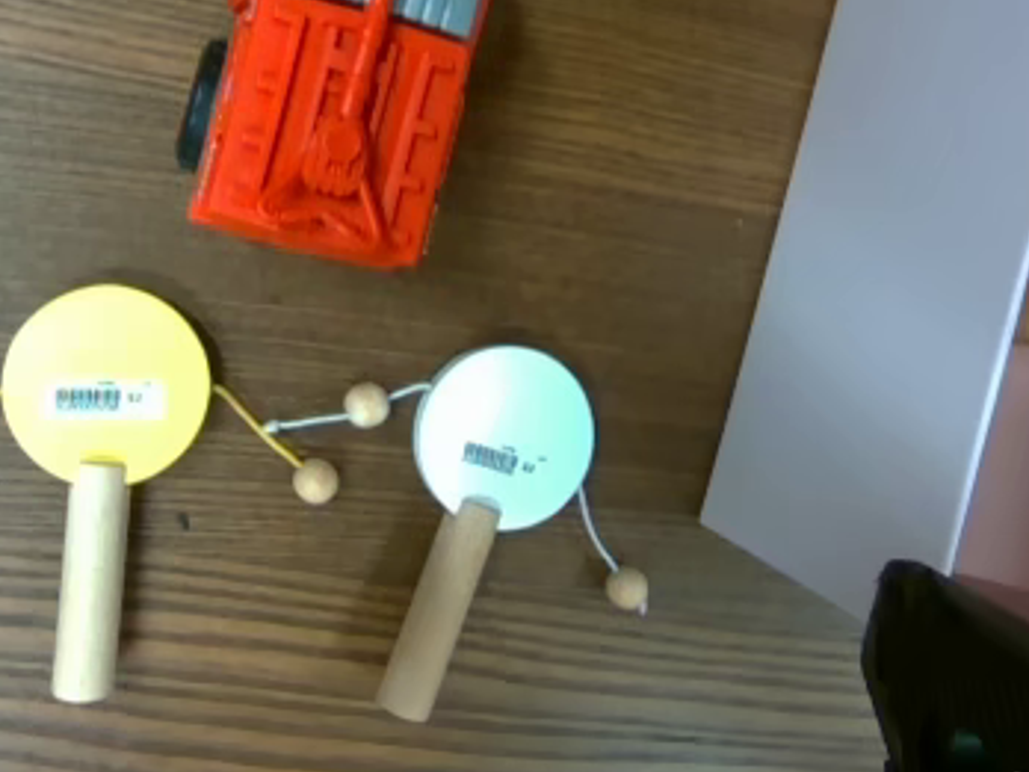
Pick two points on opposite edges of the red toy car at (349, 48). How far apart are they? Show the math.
Actual size ≈ 4.6 cm
Endpoints: (238, 18), (464, 79)
Size in the image = √((464 − 238)² + (79 − 18)²) = 234 px
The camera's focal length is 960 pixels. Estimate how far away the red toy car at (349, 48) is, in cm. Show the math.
Depth = focal length × actual size ÷ size in the image = 960 × 4.6 ÷ 234 = 18.9 cm
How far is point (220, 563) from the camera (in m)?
0.255
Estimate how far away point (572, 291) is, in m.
0.272
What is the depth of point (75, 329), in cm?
23.6
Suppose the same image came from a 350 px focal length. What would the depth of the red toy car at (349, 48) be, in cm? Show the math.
Depth = focal length × actual size ÷ size in the image = 350 × 4.6 ÷ 234 = 6.9 cm
